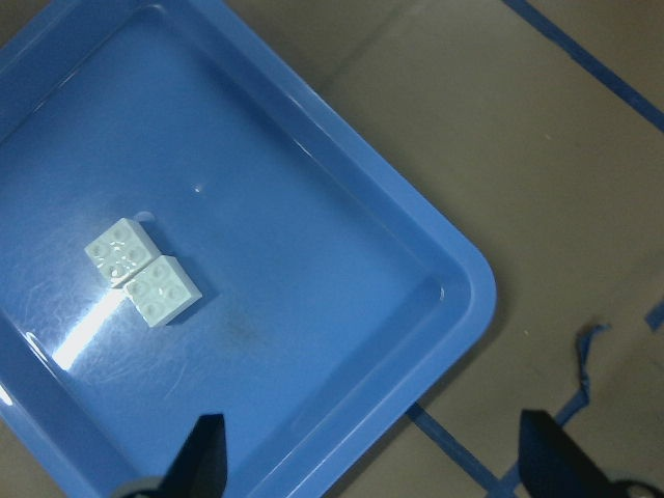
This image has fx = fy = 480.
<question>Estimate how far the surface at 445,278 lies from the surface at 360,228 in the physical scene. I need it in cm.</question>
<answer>It's about 6.1 centimeters.</answer>
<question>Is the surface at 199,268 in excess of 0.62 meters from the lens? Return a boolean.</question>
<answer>False</answer>
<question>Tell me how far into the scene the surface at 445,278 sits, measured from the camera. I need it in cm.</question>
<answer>It's roughly 28.8 centimeters from the lens.</answer>
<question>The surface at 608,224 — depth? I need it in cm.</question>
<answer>The surface at 608,224 sits about 29.3 centimeters away.</answer>
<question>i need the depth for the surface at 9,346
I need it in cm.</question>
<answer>Roughly 30.6 centimeters from the viewpoint.</answer>
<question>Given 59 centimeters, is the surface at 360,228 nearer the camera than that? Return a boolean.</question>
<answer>True</answer>
